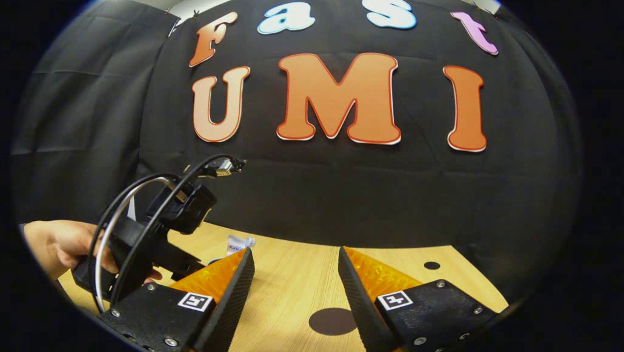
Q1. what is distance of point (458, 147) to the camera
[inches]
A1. about 16.8 in

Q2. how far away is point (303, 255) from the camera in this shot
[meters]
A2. about 0.561 m

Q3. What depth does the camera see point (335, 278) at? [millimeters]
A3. about 439 mm

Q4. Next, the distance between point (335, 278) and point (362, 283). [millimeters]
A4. about 417 mm

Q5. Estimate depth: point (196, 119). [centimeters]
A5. about 63.1 cm

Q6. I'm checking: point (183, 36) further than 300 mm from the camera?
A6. yes

